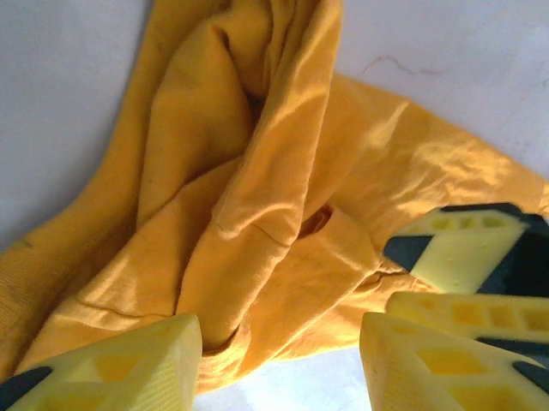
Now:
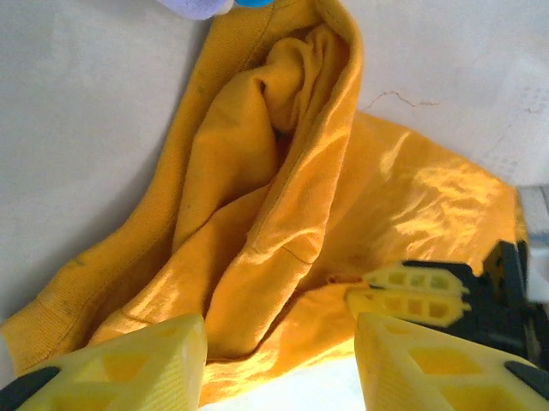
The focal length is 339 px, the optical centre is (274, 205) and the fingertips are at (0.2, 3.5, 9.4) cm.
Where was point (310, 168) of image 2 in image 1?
[279, 132]
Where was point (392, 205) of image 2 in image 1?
[390, 183]
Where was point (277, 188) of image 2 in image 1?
[245, 158]
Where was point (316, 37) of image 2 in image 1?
out of view
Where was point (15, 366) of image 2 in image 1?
out of view
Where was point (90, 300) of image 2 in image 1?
[44, 285]
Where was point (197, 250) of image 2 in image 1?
[163, 230]
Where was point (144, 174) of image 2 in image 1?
[99, 144]
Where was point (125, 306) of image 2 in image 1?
[80, 292]
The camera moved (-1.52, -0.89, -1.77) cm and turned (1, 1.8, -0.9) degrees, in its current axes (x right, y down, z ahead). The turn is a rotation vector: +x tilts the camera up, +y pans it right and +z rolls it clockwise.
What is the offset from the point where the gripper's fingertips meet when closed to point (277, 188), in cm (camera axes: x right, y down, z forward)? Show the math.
Same point in image 1: (245, 158)
Lens distortion: small
Corrected for the turn = (245, 158) rotated by (-1, -1.8, 0.9) degrees = (235, 163)
Disparity in x = 235 - 277 = -42 px
Pixels from centre = 235 - 274 = -39 px
Depth = (focal length × move right - pixels from centre × move ahead) / disparity = (339 × (-1.52) - (-39) × (-1.77)) / (-42) = (-515.28 - 69.03) / (-42) = -584.31 / (-42) = 13.9 cm
Right of the camera = (x - centre x) × depth / focal length = (277 - 274) × 13.9 / 339 = 0.1 cm
Down from the camera = (y - centre y) × depth / focal length = (188 - 205) × 13.9 / 339 = -0.7 cm
From the fingertips = (right, down, depth) - fingertips = (0.1, -0.7, 13.9) - (0.2, 3.5, 9.4) = (-0.1, -4.2, 4.5) cm
Is that point where the fingertips would close? no
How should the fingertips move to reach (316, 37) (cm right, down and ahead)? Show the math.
Same point in image 1: out of view, so can't triangulate
Estimated depth ≈ 14.1 cm
Right of the camera = (x - centre x) × depth / focal length = (316 - 274) × 14.1 / 339 = 1.7 cm
Down from the camera = (y - centre y) × depth / focal length = (37 - 205) × 14.1 / 339 = -7.0 cm
From the fingertips = (right, down, depth) - fingertips = (1.7, -7.0, 14.1) - (0.2, 3.5, 9.4) = (1.5, -10.5, 4.7) cm
Is that point where the fingertips would close? no
